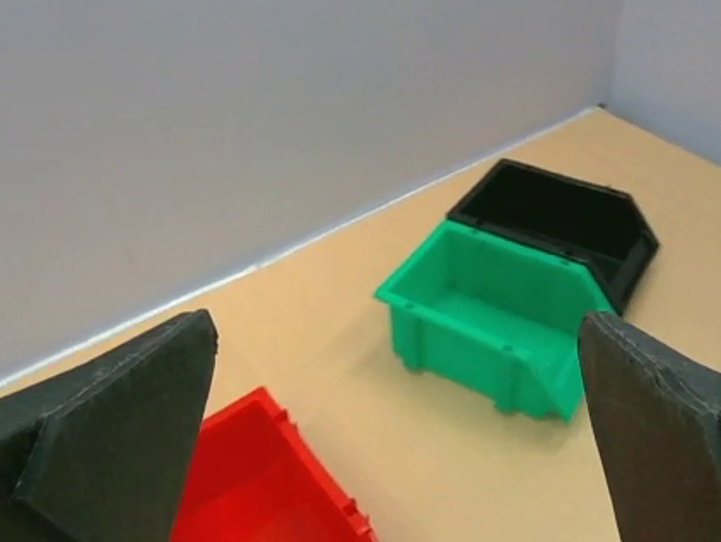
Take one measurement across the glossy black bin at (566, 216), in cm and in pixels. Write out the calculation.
Actual size ~ 18.0 cm
Opposite edges: (485, 176), (646, 266)
Size in pixels = sqrt((646 - 485)**2 + (266 - 176)**2) = 184 px
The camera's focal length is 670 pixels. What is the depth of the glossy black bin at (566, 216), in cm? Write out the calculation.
Distance from the camera = focal length * actual size / size in pixels = 670 * 18.0 / 184 = 65.5 cm
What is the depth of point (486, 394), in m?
0.56
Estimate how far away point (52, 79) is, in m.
0.50
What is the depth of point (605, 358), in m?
0.13
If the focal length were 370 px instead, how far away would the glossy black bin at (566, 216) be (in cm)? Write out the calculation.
Distance from the camera = focal length * actual size / size in pixels = 370 * 18.0 / 184 = 36.2 cm
